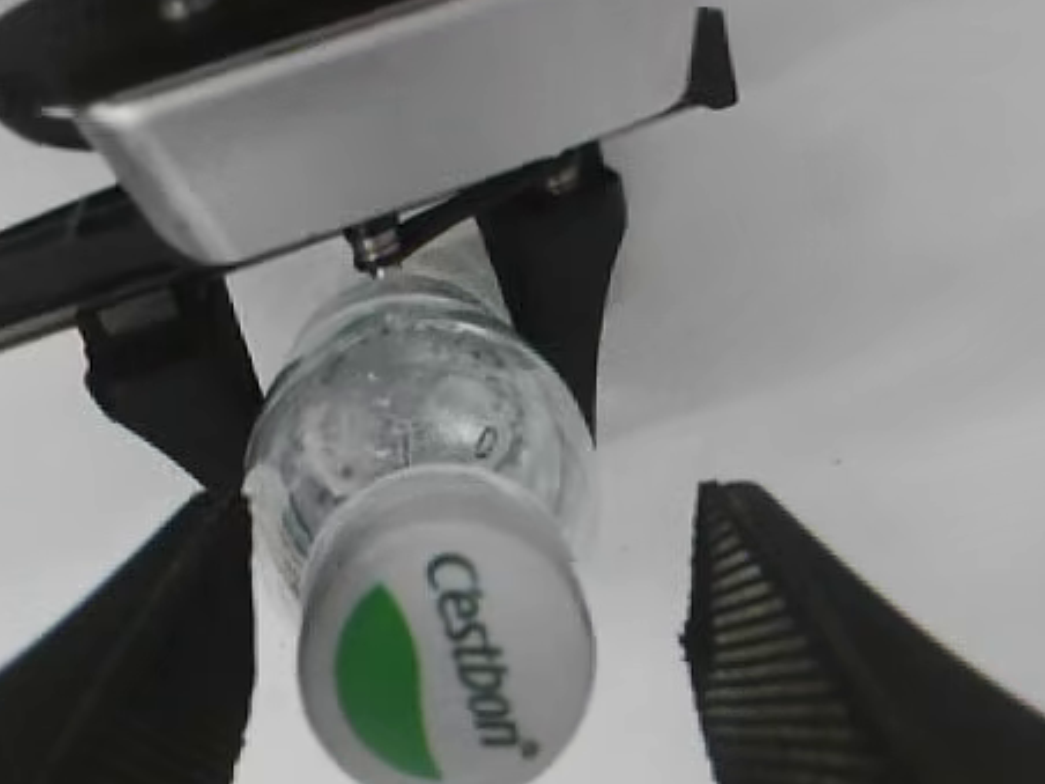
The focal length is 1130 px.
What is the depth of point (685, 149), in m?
0.275
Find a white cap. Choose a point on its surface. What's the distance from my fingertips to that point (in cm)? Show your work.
Where the fingertips would meet: at (480, 572), depth: about 12.1 cm
White cap: at (445, 667), depth: about 11.2 cm
Ahead = object depth - fingertip depth = 11.2 - 12.1 = -0.9 cm
Right of the fingertips: about -0.3 cm
Down from the fingertips: about 0.7 cm
Distance = sqrt(ahead^2 + right^2 + down^2) = sqrt((-0.9)^2 + (-0.3)^2 + 0.7^2) = 1.2 cm
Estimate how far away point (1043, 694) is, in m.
0.292
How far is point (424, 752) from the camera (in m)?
0.113
